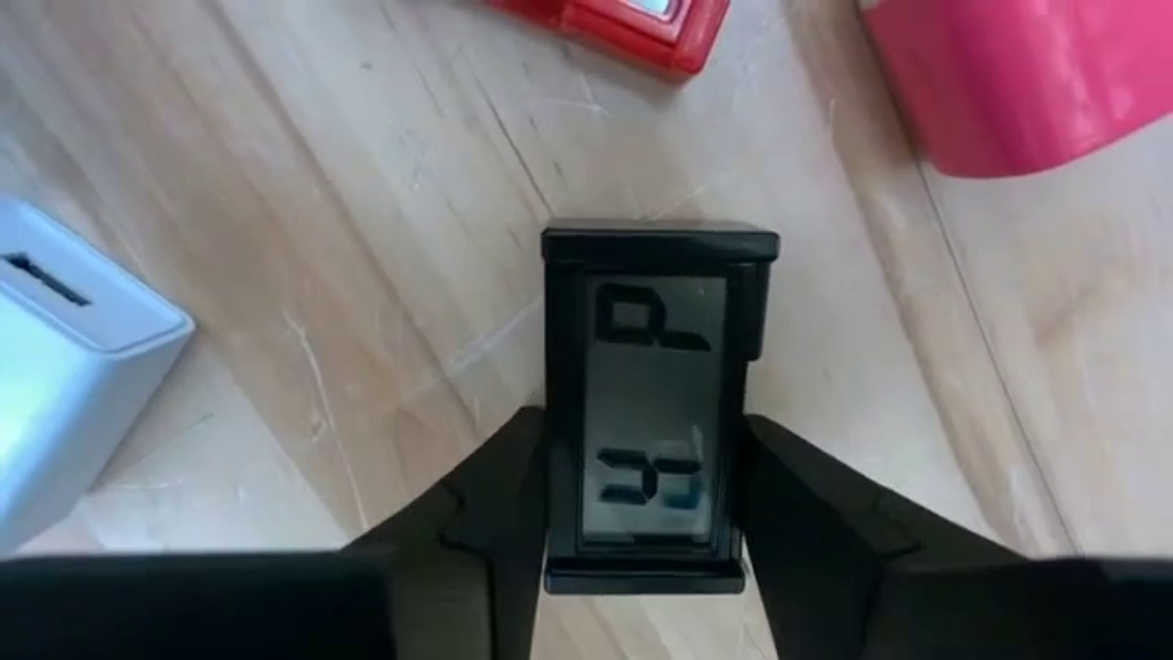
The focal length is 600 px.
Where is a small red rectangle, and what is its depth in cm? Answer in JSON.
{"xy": [611, 28], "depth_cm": 7.8}
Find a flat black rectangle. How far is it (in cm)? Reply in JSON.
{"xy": [662, 428], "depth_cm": 8.9}
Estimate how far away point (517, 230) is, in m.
0.09
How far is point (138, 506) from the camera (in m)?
0.11
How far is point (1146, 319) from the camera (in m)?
0.10
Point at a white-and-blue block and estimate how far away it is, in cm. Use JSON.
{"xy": [76, 374], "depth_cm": 8.2}
